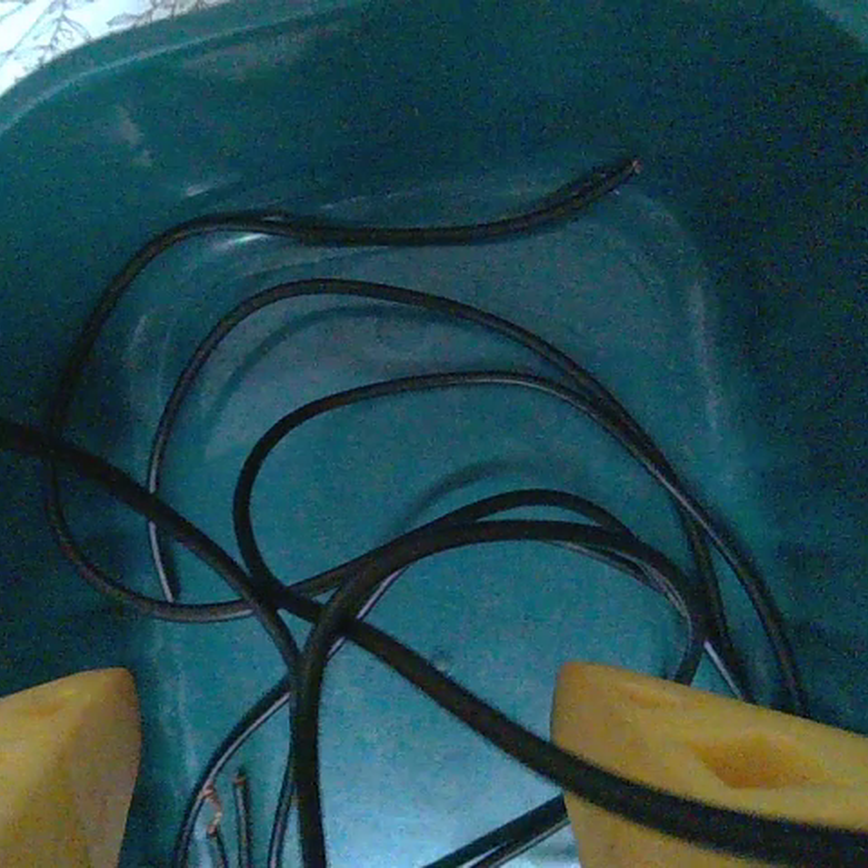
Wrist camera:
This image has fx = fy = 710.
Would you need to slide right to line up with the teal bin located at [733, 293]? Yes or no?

Yes

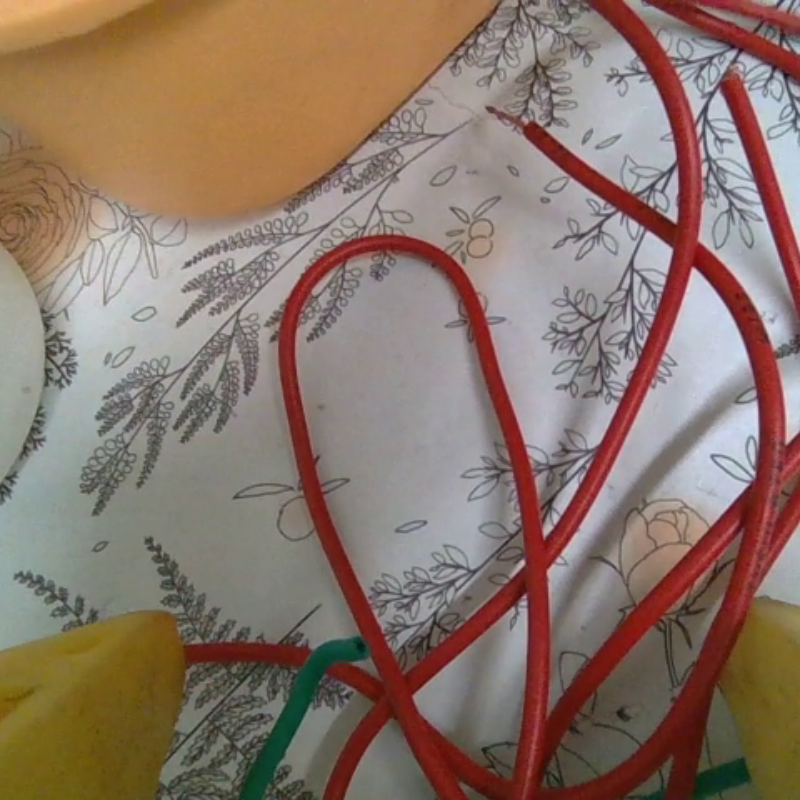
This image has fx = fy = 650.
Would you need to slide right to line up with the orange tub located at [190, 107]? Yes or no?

No

